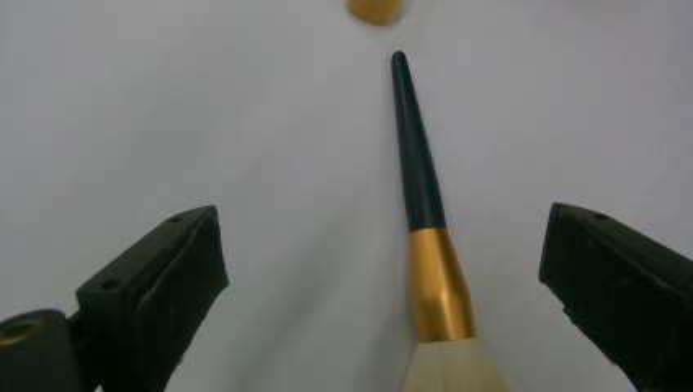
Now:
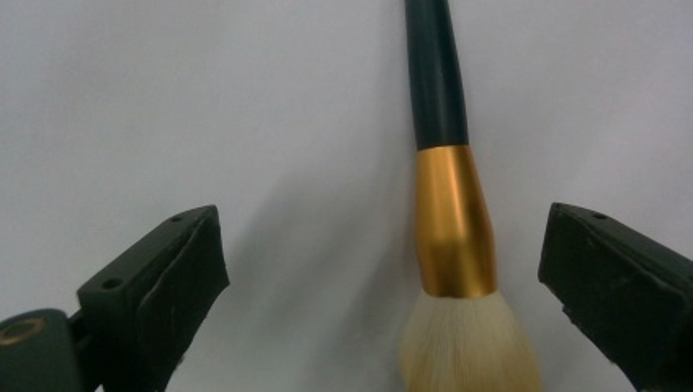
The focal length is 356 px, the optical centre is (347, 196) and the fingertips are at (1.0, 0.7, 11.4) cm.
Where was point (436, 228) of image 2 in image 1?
[425, 288]
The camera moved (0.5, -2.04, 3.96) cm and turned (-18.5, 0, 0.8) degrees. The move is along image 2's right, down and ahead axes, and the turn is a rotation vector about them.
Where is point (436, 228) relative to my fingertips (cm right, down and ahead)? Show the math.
Same point in image 1: (425, 288)
Lens distortion: small
With the camera's turn undone = (425, 288) rotated by (18.5, 0, -0.8) degrees = (423, 170)
Parallax in y = 170 - 228 = -58 px
Pixels from centre = 170 - 196 = -26 px
Depth = (focal length × move down - pixels from centre × move ahead) / parallax = (356 × (-2.04) - (-26) × 3.96) / (-58) = (-726.24 - (-102.96)) / (-58) = -623.28 / (-58) = 10.7 cm
Right of the camera = (x - centre x) × depth / focal length = (436 - 347) × 10.7 / 356 = 2.7 cm
Down from the camera = (y - centre y) × depth / focal length = (228 - 196) × 10.7 / 356 = 1.0 cm
From the fingertips = (right, down, depth) - fingertips = (2.7, 1.0, 10.7) - (1.0, 0.7, 11.4) = (1.7, 0.3, -0.7) cm
Between the fingers? yes
